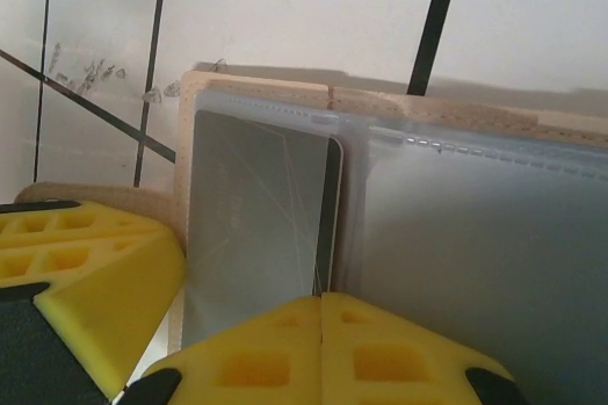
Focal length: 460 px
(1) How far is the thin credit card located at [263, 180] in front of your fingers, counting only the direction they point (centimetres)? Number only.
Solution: 2.6
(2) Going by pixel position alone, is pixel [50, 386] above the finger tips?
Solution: no
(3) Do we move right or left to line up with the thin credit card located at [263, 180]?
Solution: left
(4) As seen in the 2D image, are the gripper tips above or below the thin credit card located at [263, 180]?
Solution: below
